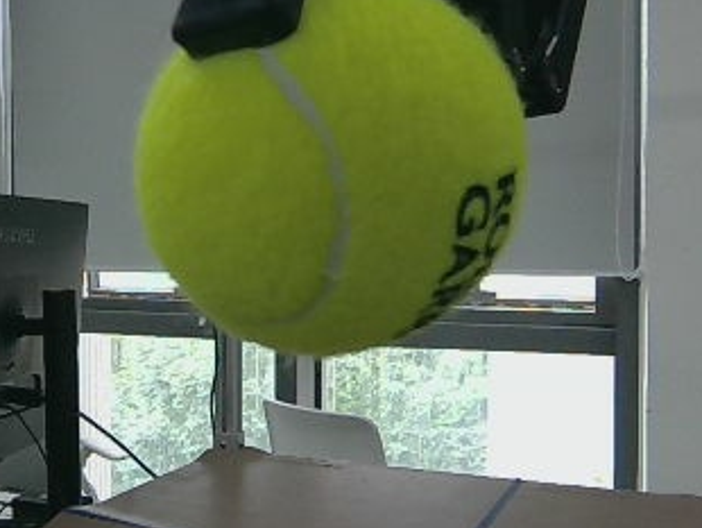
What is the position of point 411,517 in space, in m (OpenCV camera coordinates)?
(0.061, 0.265, 1.122)

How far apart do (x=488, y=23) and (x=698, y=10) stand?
7.540 ft

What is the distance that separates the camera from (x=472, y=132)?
0.622 ft

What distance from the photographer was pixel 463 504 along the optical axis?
118.4 cm

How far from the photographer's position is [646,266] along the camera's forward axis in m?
2.442

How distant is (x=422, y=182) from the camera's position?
183 mm

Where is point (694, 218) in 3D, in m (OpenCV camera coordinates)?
(0.739, -0.099, 2.412)

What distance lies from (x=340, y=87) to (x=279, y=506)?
1.009 meters

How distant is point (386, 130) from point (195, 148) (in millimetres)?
33

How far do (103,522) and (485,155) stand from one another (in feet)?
3.101

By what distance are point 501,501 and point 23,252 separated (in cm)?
62.8

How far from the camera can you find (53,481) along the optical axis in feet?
3.881

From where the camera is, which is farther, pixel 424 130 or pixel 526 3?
pixel 526 3

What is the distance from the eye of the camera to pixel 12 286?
1.221m

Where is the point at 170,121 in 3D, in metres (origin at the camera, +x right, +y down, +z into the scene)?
(-0.034, -0.027, 0.194)

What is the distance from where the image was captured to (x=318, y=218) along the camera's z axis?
178 millimetres

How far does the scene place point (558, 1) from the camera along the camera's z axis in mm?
280

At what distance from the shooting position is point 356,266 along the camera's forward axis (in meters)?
0.183
